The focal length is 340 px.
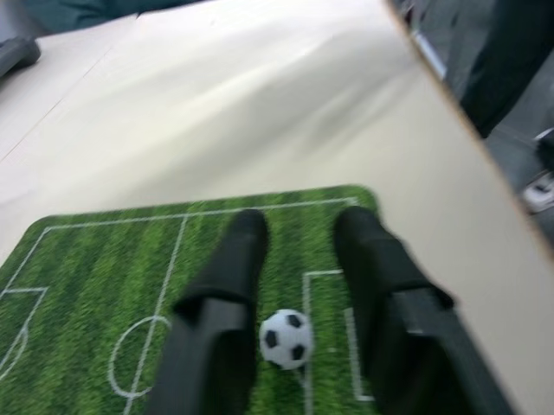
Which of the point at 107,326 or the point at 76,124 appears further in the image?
the point at 76,124

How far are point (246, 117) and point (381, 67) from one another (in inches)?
5.71

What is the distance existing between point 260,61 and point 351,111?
0.154m

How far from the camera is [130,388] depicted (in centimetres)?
15.4

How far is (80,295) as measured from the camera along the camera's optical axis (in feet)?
0.645

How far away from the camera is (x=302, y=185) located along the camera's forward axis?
0.235 meters

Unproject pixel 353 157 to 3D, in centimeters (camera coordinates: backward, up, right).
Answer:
(-24.8, 3.7, 5.6)

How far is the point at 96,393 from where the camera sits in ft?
0.513

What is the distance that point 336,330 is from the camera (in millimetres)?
154

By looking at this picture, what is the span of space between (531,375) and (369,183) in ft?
0.426

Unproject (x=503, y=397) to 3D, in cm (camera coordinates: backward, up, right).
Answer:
(-4.6, -2.6, 3.1)

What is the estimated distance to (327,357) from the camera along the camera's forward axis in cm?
14.7

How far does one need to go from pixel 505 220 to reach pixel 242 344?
0.178 metres

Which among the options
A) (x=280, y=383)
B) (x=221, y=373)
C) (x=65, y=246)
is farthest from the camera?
(x=65, y=246)

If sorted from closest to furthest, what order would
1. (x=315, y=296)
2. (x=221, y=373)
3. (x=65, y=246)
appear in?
(x=221, y=373), (x=315, y=296), (x=65, y=246)

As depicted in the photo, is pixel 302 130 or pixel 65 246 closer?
pixel 65 246

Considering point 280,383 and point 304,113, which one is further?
point 304,113

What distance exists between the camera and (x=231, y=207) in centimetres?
22.6

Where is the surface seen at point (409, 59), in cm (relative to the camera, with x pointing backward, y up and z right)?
(-34.1, 15.1, 13.4)

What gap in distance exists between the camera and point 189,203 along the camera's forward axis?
0.781 ft

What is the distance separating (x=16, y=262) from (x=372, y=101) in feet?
0.967

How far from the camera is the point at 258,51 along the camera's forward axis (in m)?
0.411

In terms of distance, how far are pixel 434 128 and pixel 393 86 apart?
0.254ft
